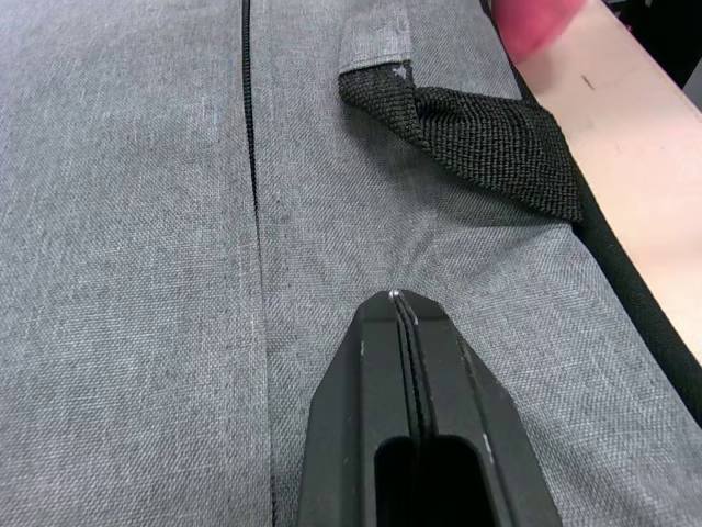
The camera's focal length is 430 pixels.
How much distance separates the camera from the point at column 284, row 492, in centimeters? Somewhere near 8 cm.
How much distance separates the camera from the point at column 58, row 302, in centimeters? Somewhere near 10 cm.
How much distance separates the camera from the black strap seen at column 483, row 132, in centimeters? Somewhere near 10 cm.
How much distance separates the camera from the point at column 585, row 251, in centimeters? Somewhere near 11 cm.
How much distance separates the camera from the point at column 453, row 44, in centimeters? Somewhere near 14 cm.
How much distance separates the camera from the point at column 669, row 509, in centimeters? Somewhere near 8 cm.
